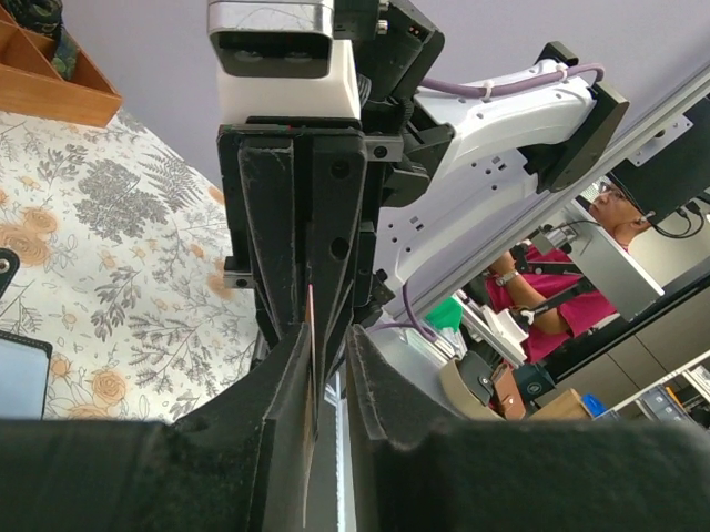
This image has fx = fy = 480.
Question: The spot at pixel <119, 228> or the spot at pixel <97, 329>: which one is nearer the camera?
Answer: spot at pixel <97, 329>

Question: The spot at pixel <159, 402> or the spot at pixel <540, 504>: which one is nearer the camera?
Answer: spot at pixel <540, 504>

Question: The spot at pixel <378, 124> or the spot at pixel <571, 401>: which one is nearer the camera?
Answer: spot at pixel <378, 124>

Question: Give the 3D distance separating the spot at pixel <159, 402> and the spot at pixel <119, 228>. (Unit: metres) Just the number.
Answer: 0.206

Question: Depth estimate for the spot at pixel <558, 216>, please. (Unit: metres) Just the number.
Answer: 1.120

Question: How far is the spot at pixel <540, 504> away from the spot at pixel <378, 124> in metres? Just the number.
Answer: 0.293

